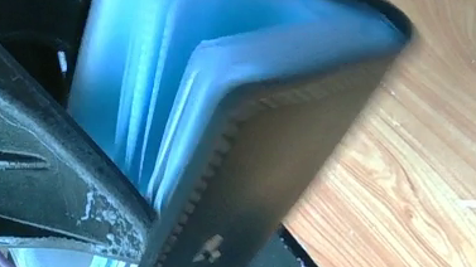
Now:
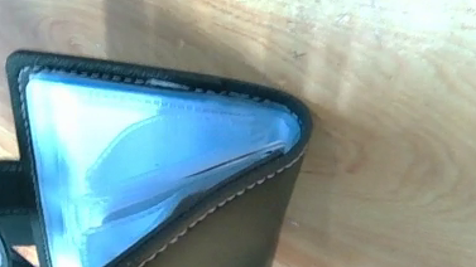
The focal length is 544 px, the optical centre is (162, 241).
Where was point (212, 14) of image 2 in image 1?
out of view
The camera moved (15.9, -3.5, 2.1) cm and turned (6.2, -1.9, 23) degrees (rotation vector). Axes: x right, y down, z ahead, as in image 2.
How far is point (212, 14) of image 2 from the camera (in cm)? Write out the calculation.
Same point in image 1: out of view, so can't triangulate
Estimated depth ~ 14.1 cm
